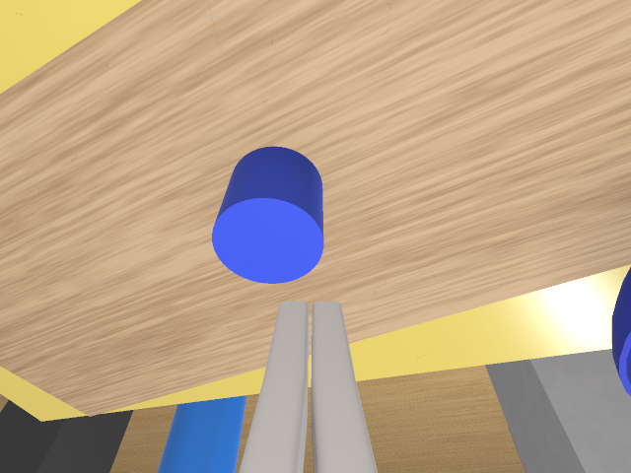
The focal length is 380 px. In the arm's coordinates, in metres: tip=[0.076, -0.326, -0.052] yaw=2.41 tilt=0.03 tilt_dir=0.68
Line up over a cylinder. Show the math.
Cylinder: pixel (271, 217)
Where the gripper would land: (312, 234)
Offset right in the picture ≈ -0.014 m
Offset up in the picture ≈ 0.007 m
Picture right, in the arm's axes = (cos(yaw), sin(yaw)) = (cos(2.41), sin(2.41)) = (-0.744, 0.668)
Picture up, in the arm's axes = (-sin(yaw), cos(yaw)) = (-0.668, -0.744)
Move = offset right × picture right + offset up × picture up = -0.014 × (-0.744, 0.668) + 0.007 × (-0.668, -0.744) = (0.006, -0.015) m
Target = tip + move = (0.076, -0.326) + (0.006, -0.015) = (0.082, -0.341) m
Length of the move = √(0.006² + (-0.015)²) = 0.016 m
Lined up before moving (within 0.02 m)? 0.016 < 0.02, so yes
